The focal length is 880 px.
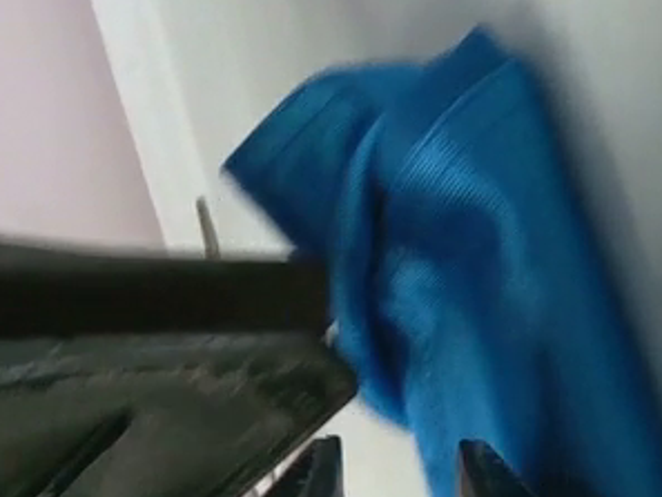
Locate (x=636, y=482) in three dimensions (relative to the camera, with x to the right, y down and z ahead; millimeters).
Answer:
(44, 33, 118)

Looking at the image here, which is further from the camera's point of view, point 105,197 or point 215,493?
point 105,197

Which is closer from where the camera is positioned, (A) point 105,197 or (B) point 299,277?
(B) point 299,277

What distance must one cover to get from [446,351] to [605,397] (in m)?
0.033

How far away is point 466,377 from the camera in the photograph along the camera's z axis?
143 mm

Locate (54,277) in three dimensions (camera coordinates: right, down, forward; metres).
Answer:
(-0.049, 0.006, 0.161)

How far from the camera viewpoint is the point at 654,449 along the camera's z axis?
0.119 metres

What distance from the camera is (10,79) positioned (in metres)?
0.644

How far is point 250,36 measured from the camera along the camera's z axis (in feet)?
0.886

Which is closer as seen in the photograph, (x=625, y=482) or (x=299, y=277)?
(x=625, y=482)

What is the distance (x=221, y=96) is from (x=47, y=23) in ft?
1.177

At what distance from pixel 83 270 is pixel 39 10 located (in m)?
0.528

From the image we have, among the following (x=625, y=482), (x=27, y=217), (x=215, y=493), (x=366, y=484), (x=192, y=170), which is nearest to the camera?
(x=625, y=482)

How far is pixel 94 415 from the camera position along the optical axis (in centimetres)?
13.7

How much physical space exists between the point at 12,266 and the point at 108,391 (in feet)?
0.136

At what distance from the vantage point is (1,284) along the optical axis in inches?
6.35

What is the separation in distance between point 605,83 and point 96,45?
59.1 cm

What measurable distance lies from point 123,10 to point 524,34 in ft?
1.303

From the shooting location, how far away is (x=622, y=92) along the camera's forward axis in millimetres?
111

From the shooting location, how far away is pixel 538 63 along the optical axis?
0.420ft

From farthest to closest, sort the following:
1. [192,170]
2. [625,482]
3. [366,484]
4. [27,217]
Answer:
[27,217]
[192,170]
[366,484]
[625,482]

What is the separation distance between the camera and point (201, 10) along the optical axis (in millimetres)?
319

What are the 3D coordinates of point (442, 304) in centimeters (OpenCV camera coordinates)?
(1.9, 0.9, 14.3)
